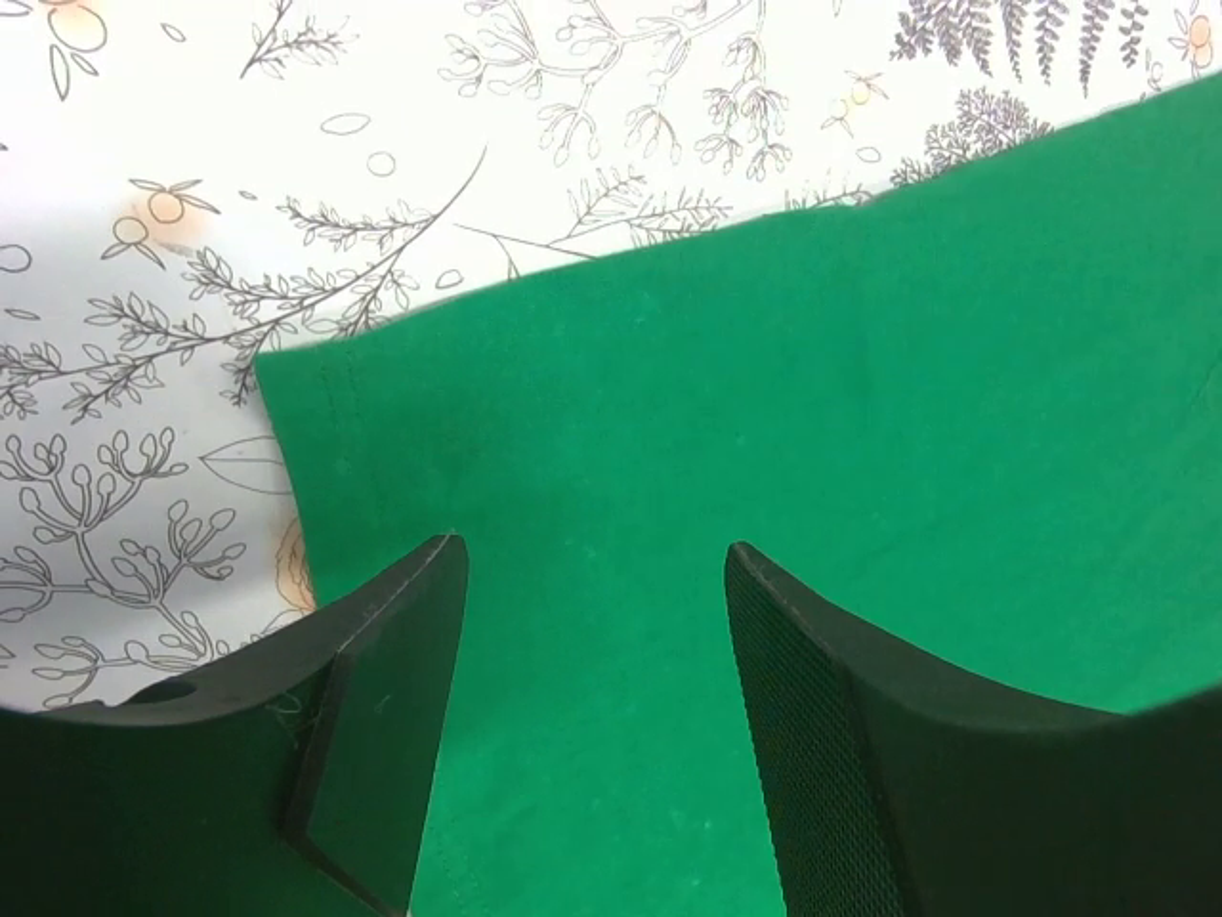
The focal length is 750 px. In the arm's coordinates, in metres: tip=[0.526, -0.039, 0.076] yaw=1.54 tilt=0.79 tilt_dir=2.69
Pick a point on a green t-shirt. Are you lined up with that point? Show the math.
Green t-shirt: pixel (860, 383)
Where the gripper would land if lowered vertically: (509, 497)
Error right in the image ≈ 0.112 m
Error up in the image ≈ 0.029 m
Image right, in the arm's axes = (cos(yaw), sin(yaw)) = (cos(1.54), sin(1.54)) = (0.031, 1.000)
Image up, in the arm's axes = (-sin(yaw), cos(yaw)) = (-1.000, 0.031)
Move = error right × image right + error up × image up = 0.112 × (0.031, 1.000) + 0.029 × (-1.000, 0.031) = (-0.026, 0.113) m
New position = tip + move = (0.526, -0.039) + (-0.026, 0.113) = (0.500, 0.074) m
Distance to move = √((-0.026)² + 0.113²) = 0.116 m
Lined up (within 0.02 m)? 0.116 ≥ 0.02, so no
